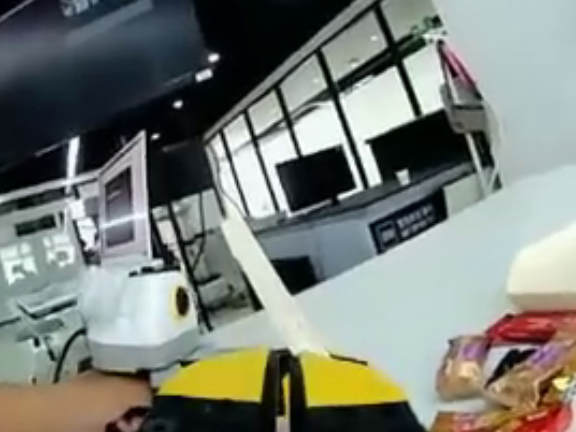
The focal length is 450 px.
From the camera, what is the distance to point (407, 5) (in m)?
3.41

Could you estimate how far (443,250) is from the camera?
2.343 feet

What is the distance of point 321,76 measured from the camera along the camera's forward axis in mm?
4355

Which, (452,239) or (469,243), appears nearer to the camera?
(469,243)

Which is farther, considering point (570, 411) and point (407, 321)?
point (407, 321)

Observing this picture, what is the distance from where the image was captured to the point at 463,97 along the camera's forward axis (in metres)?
2.50

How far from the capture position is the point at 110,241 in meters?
0.94

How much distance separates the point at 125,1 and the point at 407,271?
72.3 cm

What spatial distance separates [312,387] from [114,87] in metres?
0.84

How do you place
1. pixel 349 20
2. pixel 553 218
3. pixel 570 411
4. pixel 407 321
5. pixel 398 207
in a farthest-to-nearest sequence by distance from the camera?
pixel 349 20, pixel 398 207, pixel 553 218, pixel 407 321, pixel 570 411

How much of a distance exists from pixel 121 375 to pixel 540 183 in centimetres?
95.9

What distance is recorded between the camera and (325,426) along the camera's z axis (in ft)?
0.26

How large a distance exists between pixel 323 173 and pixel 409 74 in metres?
1.36

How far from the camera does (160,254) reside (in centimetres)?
79.3

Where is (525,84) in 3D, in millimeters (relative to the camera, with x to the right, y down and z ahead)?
(1438, -739, 2372)

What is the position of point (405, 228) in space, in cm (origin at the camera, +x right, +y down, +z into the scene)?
(62.2, 7.9, 236.3)

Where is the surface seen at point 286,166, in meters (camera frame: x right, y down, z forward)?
(-0.006, -0.321, 2.947)

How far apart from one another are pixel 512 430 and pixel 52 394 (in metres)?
0.29

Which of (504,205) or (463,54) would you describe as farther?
(463,54)

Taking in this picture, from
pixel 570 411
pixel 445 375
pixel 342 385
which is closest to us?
pixel 342 385

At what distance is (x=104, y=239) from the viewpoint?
3.217 ft

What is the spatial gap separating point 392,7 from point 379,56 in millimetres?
464

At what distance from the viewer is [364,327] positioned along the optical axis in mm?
500
